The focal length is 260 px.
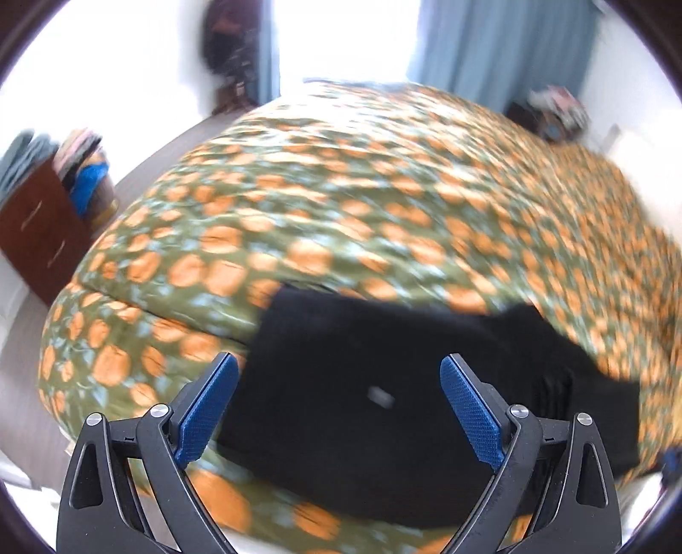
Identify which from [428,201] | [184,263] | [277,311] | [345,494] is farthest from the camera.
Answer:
[428,201]

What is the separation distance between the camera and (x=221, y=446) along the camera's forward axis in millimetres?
163

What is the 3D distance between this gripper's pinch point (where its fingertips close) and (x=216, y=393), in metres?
0.064

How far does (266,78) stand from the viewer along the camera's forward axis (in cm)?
182.9

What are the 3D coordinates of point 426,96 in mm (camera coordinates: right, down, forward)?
(479, -981, 1087)

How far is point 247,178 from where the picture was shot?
436 mm

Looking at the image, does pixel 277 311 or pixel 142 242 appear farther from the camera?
pixel 142 242

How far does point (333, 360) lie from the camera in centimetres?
22.5

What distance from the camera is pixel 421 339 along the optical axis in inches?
9.52

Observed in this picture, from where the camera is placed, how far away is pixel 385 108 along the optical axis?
0.792 m

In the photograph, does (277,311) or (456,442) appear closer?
(456,442)

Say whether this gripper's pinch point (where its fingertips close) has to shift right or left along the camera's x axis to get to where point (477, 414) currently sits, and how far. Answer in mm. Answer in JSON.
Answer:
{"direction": "right", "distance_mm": 48}

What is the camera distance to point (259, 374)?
207 millimetres

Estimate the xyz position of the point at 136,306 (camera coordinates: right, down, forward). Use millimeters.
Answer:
(-253, 32, 262)

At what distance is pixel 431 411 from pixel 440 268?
195 millimetres

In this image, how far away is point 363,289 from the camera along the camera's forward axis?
0.298 m

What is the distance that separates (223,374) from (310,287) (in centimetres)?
20.2

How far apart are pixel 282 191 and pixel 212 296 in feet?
0.730

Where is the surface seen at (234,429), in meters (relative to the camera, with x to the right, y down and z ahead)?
(-0.080, 0.116, 0.173)

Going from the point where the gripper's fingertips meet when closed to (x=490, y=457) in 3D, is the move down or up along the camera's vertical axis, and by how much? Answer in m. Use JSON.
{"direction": "down", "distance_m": 0.019}

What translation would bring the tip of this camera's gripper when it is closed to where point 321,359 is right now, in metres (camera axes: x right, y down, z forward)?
(-0.013, 0.033, 0.093)

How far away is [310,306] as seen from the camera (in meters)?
0.258

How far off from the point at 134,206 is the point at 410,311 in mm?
546

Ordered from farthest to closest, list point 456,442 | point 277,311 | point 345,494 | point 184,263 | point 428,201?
point 428,201
point 184,263
point 277,311
point 456,442
point 345,494

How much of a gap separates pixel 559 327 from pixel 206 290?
0.489 m

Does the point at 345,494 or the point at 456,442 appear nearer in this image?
the point at 345,494

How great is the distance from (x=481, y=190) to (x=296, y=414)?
527 mm
